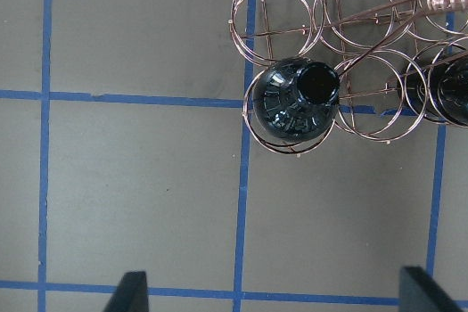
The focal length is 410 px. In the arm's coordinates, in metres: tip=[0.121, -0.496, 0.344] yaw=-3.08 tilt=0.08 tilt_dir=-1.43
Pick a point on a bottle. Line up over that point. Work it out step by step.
Bottle: at (296, 92)
Spot straight below the gripper: (253, 169)
Error right in the picture ~ 0.022 m
Error up in the picture ~ 0.077 m
Picture right, in the arm's axes = (cos(yaw), sin(yaw)) = (cos(-3.08), sin(-3.08)) = (-0.998, -0.062)
Picture up, in the arm's axes = (-sin(yaw), cos(yaw)) = (0.062, -0.998)
Move = error right * picture right + error up * picture up = 0.022 * (-0.998, -0.062) + 0.077 * (0.062, -0.998) = (-0.017, -0.078) m
Goal = tip + move = (0.121, -0.496) + (-0.017, -0.078) = (0.104, -0.574) m
Length of the move = sqrt((-0.017)**2 + (-0.078)**2) = 0.080 m
Lined up before the move (within 0.02 m)? 0.080 >= 0.02, so no
